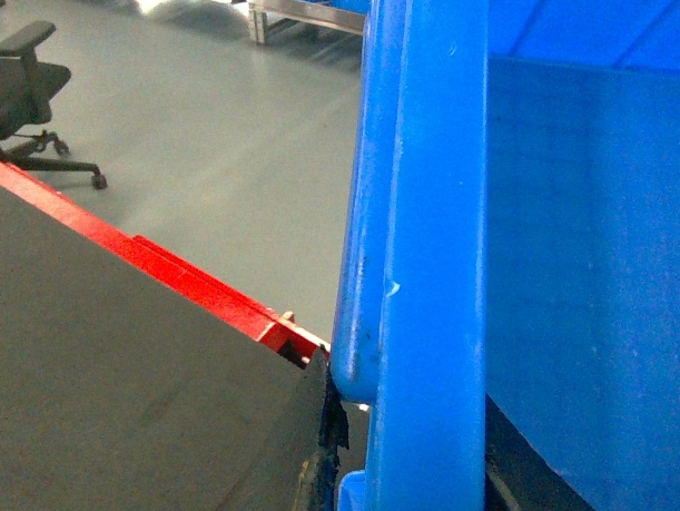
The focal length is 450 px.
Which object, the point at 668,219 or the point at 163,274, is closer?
the point at 668,219

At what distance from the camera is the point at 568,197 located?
0.246 m

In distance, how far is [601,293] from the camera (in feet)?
0.754

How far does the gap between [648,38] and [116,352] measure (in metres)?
0.474

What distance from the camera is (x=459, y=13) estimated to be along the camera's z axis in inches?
3.16

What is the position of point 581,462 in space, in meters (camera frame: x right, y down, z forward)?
(0.116, 0.100, 0.210)

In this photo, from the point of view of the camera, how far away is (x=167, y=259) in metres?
0.539

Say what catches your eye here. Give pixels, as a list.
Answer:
- black office chair (29, 96)

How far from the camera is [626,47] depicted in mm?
258

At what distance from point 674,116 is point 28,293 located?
581mm

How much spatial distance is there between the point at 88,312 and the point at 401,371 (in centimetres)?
47.3

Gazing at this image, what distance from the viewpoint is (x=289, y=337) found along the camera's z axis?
17.84 inches

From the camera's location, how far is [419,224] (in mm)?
69

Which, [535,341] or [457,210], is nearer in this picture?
[457,210]

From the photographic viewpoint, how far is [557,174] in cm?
25.0

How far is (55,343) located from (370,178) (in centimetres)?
45.8

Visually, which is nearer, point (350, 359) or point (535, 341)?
point (350, 359)

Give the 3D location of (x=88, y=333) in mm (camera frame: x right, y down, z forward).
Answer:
(-244, 76, 439)
